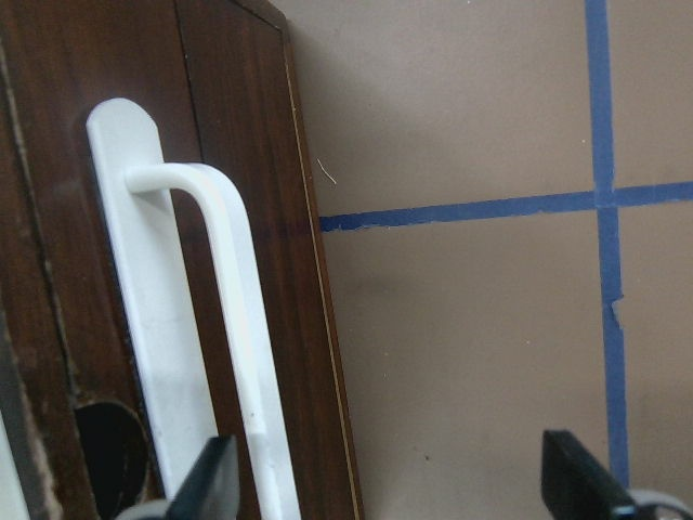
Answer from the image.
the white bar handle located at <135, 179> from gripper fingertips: 11cm
